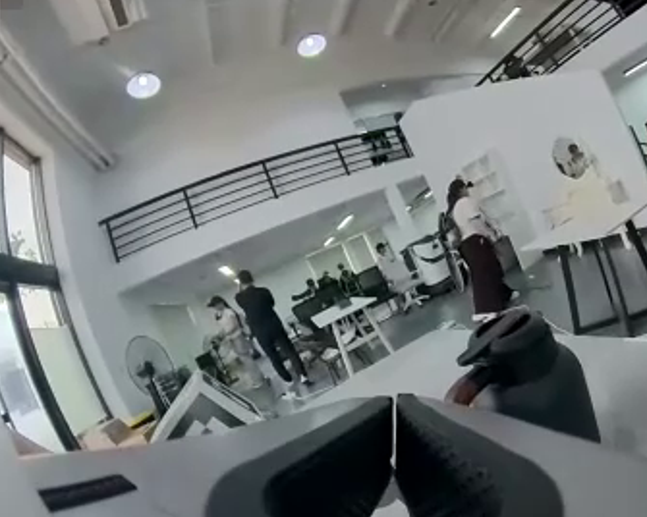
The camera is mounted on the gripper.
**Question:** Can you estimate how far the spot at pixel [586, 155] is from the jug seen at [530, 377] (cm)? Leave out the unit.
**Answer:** 383.8

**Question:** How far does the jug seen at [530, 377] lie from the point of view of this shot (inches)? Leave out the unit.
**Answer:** 8.9

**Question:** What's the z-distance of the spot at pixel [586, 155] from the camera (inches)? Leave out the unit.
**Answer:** 95.5

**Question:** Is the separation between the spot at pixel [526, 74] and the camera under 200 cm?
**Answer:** No.

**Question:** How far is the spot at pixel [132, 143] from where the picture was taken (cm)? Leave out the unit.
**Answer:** 504.6

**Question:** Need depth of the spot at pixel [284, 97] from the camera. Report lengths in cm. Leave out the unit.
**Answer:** 556.2

